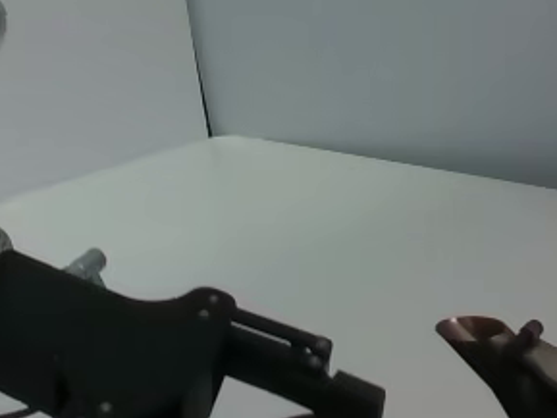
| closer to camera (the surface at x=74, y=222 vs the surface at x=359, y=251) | the surface at x=359, y=251 |
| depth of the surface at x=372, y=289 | 0.618 m |
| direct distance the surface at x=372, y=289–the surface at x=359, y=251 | 0.063 m |
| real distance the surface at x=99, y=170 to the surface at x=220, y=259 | 0.291 m |
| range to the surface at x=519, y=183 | 0.783 m |
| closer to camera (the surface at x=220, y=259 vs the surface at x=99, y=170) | the surface at x=220, y=259 |
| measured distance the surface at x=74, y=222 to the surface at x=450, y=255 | 0.293 m |
